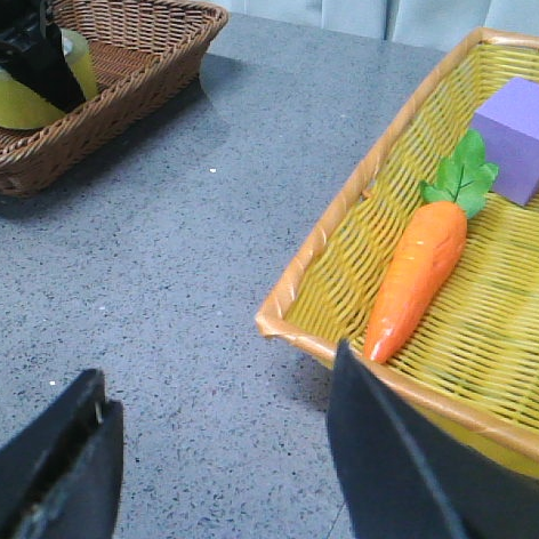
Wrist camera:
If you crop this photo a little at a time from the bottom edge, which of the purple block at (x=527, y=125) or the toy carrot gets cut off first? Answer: The toy carrot
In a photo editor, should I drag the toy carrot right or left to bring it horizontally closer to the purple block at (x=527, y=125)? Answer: Right
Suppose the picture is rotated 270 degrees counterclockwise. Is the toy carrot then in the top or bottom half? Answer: Bottom
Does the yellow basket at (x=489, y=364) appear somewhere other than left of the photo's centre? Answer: Yes
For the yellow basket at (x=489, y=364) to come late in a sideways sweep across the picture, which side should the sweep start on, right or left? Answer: Left
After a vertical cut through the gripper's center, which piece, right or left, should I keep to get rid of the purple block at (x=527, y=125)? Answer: Left
